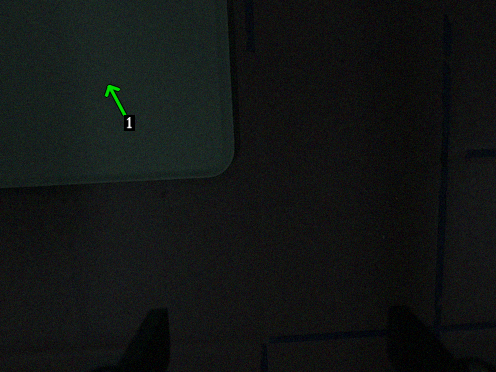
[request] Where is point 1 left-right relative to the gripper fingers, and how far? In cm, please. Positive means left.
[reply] 17.9
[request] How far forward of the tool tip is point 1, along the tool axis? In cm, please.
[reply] 27.6
